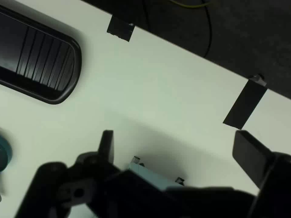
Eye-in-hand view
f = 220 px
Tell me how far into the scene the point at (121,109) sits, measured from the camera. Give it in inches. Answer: 20.2 in
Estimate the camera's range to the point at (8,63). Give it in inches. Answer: 18.1 in
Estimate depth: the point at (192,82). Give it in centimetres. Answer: 49.7 cm
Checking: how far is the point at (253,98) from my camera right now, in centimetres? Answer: 51.7 cm
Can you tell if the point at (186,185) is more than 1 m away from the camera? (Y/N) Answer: N
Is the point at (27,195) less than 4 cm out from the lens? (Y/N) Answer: N
